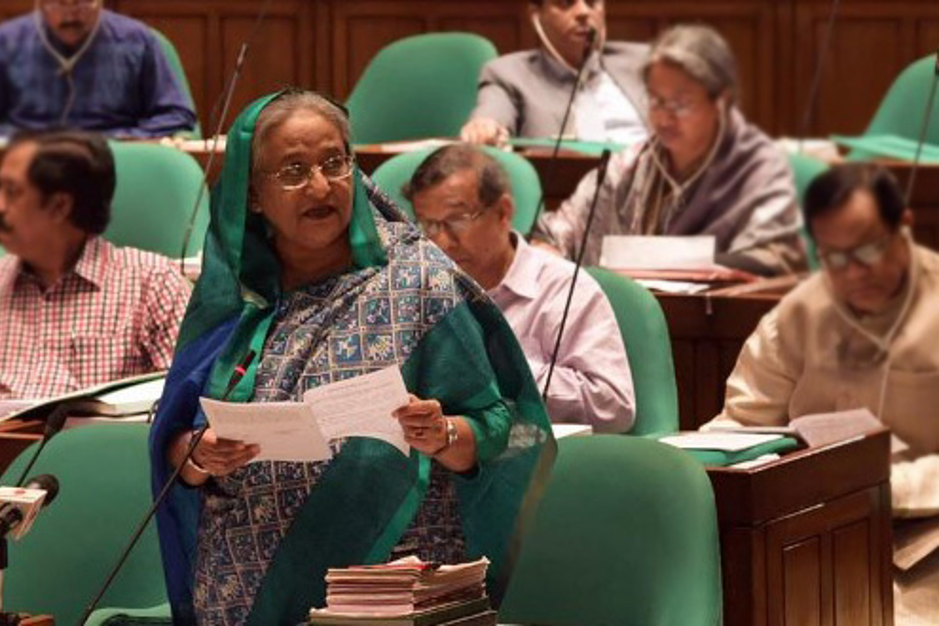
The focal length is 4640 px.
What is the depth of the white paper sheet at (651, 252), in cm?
949.5
